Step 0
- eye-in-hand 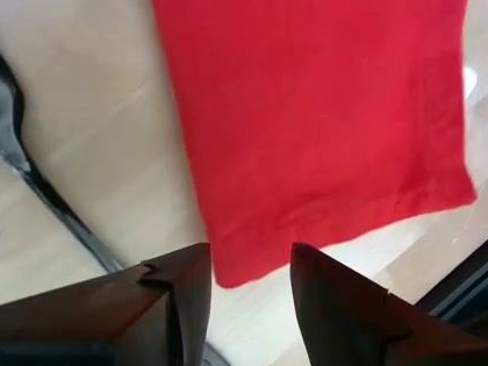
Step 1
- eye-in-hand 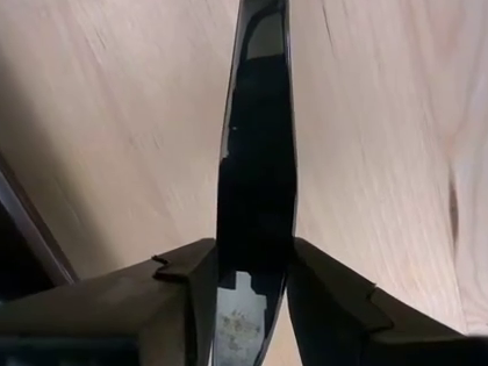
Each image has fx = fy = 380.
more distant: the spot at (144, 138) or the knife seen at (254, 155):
the spot at (144, 138)
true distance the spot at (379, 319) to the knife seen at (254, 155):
47 mm
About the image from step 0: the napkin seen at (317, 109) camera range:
148 mm
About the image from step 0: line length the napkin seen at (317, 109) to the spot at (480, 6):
91 mm
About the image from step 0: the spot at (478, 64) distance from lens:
188 mm
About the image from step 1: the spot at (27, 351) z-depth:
32 mm
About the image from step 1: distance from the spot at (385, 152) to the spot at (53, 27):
126 mm
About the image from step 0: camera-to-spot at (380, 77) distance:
158 mm
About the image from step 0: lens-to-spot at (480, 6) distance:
175 mm
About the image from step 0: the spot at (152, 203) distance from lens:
131 mm
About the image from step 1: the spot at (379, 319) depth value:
65 mm
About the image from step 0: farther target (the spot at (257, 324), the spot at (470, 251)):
the spot at (470, 251)
